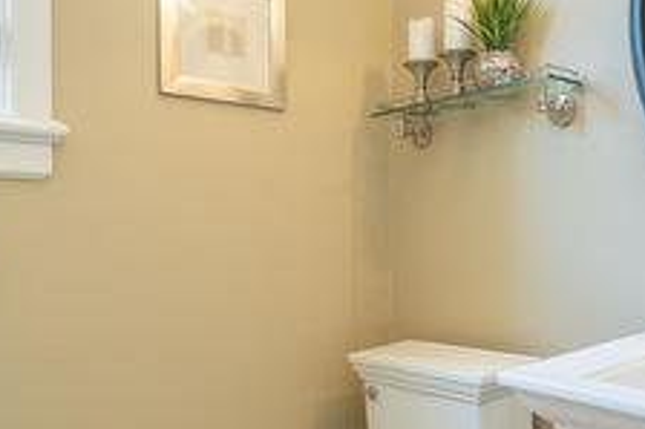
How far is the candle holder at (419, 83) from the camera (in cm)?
161.6
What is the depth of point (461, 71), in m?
1.55
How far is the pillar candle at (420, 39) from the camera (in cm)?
156.7
